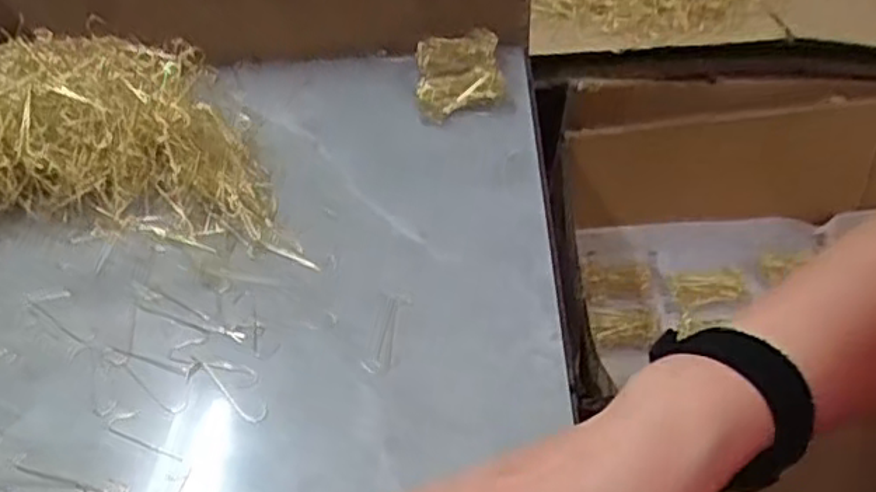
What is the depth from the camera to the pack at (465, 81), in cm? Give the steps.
Edges: (443, 37), (443, 120)
Real span across the view ~ 7.1 cm
Span in the image = 120 - 37 = 83 px
Focal length ~ 820 px
Distance from the camera = focal length * real span / span in the image = 820 * 7.1 / 83 = 70.1 cm
